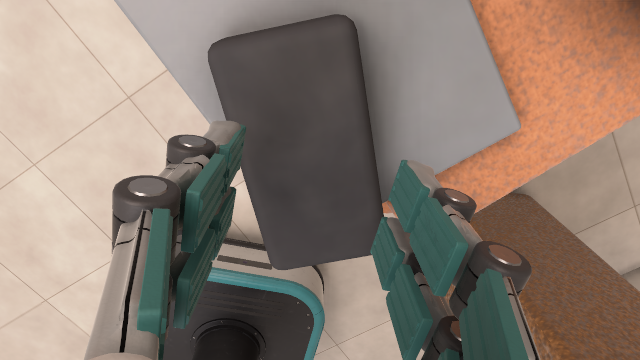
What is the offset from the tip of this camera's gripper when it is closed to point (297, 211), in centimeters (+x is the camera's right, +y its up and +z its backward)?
(-0.9, -0.4, -5.4)

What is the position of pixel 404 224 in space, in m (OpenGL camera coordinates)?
(0.031, -0.016, -0.141)

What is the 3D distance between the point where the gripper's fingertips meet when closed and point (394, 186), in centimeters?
3.8

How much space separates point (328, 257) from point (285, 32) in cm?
12.0

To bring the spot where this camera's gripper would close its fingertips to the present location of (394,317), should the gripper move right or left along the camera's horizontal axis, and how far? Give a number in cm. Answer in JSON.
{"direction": "right", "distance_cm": 2.9}

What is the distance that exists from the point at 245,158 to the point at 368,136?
0.203 ft

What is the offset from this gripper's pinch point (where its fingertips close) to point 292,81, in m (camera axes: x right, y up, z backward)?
(-0.010, 0.058, -0.025)

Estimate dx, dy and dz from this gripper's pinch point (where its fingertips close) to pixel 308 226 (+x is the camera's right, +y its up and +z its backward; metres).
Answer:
(-0.004, -0.012, -0.058)

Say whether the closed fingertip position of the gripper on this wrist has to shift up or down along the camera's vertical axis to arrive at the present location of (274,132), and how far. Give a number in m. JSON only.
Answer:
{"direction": "up", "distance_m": 0.036}

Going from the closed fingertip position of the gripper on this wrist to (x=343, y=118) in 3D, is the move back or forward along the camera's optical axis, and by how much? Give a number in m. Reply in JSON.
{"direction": "forward", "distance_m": 0.033}

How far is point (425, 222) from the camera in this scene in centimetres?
12.6

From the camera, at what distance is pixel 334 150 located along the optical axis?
7.41 inches

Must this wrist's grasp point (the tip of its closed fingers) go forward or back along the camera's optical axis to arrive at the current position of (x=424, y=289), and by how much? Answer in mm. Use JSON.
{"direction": "back", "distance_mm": 20}

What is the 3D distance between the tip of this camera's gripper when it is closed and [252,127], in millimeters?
59

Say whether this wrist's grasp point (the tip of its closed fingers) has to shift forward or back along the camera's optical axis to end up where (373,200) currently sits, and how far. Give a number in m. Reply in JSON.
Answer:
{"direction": "forward", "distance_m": 0.053}

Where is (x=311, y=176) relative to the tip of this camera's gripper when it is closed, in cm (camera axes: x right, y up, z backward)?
(-0.2, 1.5, -4.5)

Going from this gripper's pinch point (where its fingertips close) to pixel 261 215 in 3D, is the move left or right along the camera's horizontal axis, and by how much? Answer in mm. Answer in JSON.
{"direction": "left", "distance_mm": 29}

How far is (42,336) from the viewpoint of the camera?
1245 mm

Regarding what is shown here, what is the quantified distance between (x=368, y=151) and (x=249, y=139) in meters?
0.059

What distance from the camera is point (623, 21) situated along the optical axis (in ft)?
0.668
